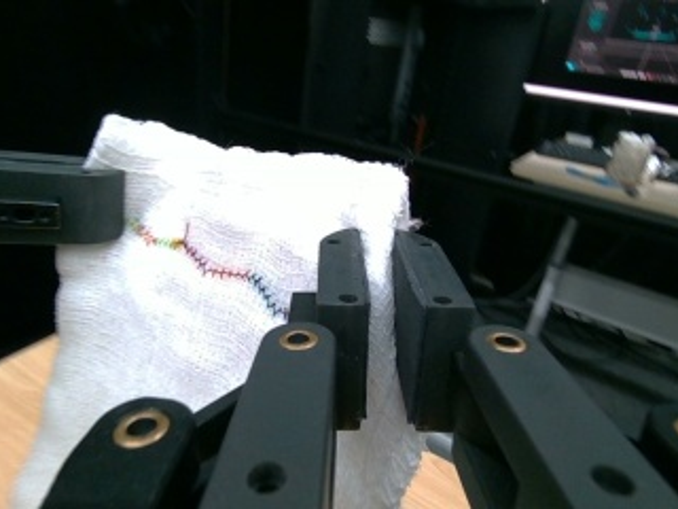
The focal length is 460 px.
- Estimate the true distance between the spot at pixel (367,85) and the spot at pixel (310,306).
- about 1760 mm
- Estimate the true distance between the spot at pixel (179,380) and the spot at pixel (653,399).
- about 1792 mm
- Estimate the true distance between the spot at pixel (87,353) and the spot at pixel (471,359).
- about 129 mm
